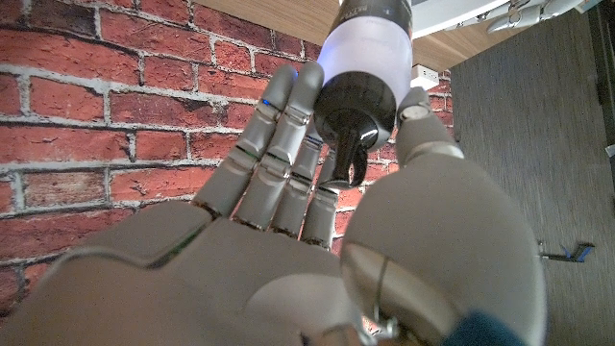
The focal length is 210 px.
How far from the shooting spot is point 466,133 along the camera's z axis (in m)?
1.738

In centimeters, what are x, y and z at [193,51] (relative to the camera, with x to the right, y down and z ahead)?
(-26.0, -26.4, 47.2)

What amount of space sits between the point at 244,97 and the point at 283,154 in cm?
47.7

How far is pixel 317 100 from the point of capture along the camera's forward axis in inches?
4.52

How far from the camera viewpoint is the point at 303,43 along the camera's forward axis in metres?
0.616

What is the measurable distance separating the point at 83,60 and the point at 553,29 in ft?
7.330

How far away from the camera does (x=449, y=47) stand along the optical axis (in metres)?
0.703

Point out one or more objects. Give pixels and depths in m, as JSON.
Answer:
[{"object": "bottle", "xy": [366, 66], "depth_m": 0.111}]

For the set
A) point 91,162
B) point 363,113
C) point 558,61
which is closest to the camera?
point 363,113

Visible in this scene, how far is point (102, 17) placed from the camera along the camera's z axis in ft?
1.298

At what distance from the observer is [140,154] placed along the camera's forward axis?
1.371 feet

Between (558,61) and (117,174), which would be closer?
(117,174)

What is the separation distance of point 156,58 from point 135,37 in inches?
1.76

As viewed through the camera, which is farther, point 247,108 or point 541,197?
point 541,197

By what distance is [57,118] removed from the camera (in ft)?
1.197

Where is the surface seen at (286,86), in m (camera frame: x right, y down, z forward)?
(-0.013, -0.047, 0.115)

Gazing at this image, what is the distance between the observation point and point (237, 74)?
521 millimetres

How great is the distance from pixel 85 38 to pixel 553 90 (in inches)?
85.21
